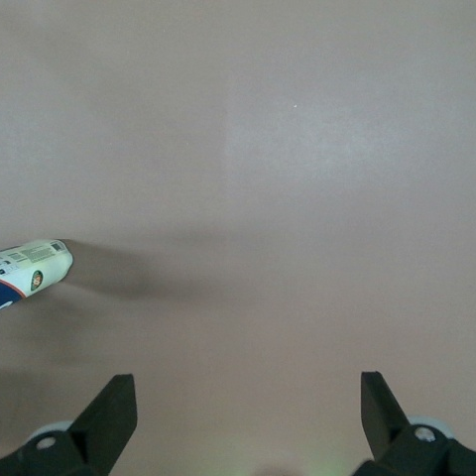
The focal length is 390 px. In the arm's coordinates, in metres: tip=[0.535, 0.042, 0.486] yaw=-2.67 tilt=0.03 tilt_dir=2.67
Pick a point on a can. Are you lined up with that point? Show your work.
Can: pixel (10, 279)
Going straight down, the gripper lands at: (258, 233)
Gap right in the picture ≈ -0.297 m
Gap up in the picture ≈ -0.027 m
Picture right, in the arm's axes = (cos(yaw), sin(yaw)) = (cos(-2.67), sin(-2.67)) = (-0.891, -0.454)
Picture up, in the arm's axes = (-sin(yaw), cos(yaw)) = (0.454, -0.891)
Move = gap right × picture right + gap up × picture up = -0.297 × (-0.891, -0.454) + (-0.027) × (0.454, -0.891) = (0.252, 0.159) m
Goal = tip + move = (0.535, 0.042) + (0.252, 0.159) = (0.787, 0.201) m
Distance to move = √(0.252² + 0.159²) = 0.298 m
Lined up (within 0.02 m)? 0.298 ≥ 0.02, so no
